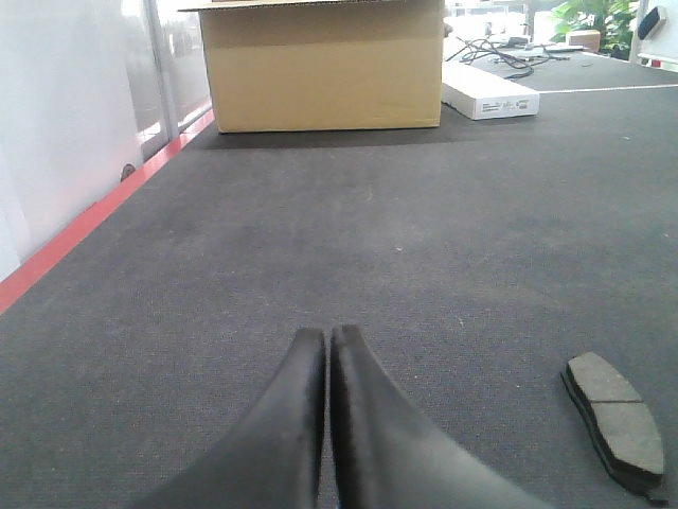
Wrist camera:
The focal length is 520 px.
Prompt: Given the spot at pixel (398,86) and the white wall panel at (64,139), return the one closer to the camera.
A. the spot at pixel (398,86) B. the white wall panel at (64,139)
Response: B. the white wall panel at (64,139)

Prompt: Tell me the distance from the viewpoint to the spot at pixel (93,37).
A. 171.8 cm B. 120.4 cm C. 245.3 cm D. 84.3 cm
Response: D. 84.3 cm

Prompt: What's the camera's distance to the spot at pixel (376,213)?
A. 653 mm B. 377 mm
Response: A. 653 mm

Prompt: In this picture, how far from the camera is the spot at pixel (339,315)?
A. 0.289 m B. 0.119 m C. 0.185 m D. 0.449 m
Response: D. 0.449 m

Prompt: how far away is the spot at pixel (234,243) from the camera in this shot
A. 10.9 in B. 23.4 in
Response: B. 23.4 in

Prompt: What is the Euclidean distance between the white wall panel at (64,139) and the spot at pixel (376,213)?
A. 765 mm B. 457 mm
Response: B. 457 mm

